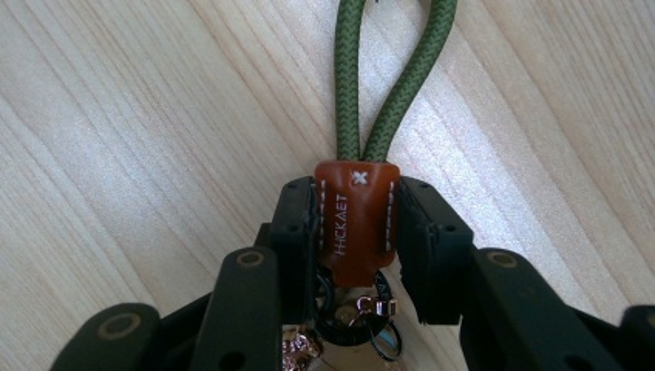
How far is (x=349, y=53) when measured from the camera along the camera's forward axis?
0.10 metres

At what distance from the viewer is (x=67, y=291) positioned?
0.12m

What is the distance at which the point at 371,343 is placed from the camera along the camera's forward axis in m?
0.10

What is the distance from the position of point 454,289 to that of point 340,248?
0.03 m

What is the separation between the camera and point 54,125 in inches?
4.30

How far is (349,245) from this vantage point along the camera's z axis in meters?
0.09

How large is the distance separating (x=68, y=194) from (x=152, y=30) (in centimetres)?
6.1

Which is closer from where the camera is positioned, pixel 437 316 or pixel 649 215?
pixel 437 316

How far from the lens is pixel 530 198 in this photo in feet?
0.36

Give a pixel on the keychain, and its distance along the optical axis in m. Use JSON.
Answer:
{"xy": [363, 232], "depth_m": 0.084}

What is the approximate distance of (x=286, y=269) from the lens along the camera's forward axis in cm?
7.3

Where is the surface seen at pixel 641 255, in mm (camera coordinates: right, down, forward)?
(104, 23, 110)

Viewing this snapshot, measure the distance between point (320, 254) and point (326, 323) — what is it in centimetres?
3.2

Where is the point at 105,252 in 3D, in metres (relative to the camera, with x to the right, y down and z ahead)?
(-0.075, 0.023, 0.113)

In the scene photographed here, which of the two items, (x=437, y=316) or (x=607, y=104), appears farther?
(x=607, y=104)

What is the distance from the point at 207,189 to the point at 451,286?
7.9 cm

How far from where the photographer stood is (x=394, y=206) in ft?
0.28
